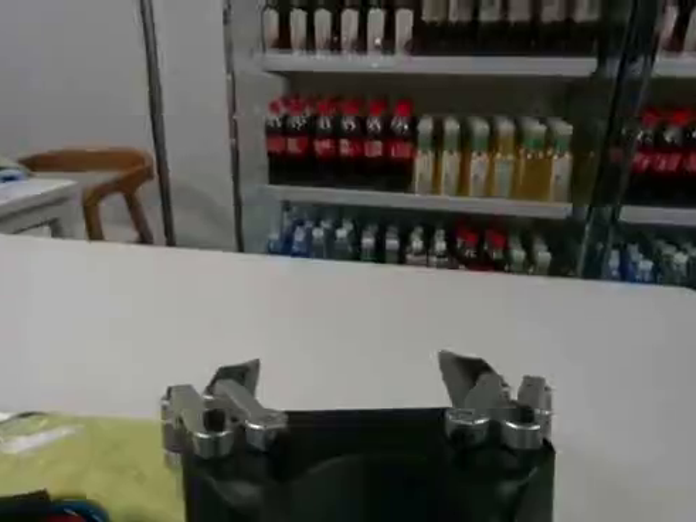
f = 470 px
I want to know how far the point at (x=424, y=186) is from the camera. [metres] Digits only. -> 1.333
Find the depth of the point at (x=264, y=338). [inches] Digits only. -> 18.3
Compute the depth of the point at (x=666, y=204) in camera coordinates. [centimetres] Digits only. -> 122.6
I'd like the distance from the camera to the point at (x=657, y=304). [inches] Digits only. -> 21.9
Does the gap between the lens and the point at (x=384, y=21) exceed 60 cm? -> yes
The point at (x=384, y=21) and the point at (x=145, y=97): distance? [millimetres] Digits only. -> 1216
